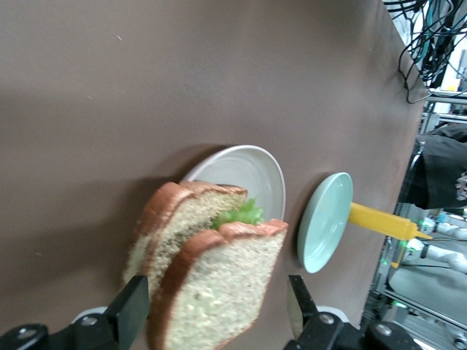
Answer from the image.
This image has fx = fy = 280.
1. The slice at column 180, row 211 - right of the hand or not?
nope
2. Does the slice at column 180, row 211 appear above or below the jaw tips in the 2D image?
above
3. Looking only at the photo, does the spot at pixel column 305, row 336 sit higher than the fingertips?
nope
